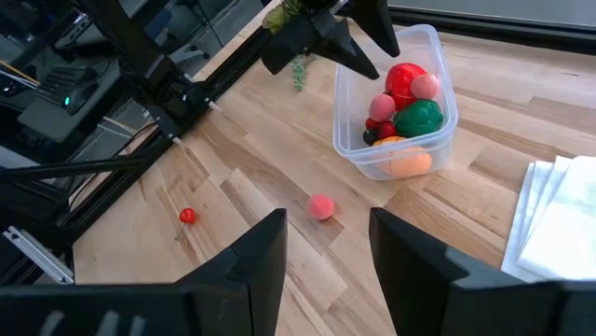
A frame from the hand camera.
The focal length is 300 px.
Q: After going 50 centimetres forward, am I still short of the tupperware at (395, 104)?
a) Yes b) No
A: b
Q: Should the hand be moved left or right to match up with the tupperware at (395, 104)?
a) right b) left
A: a
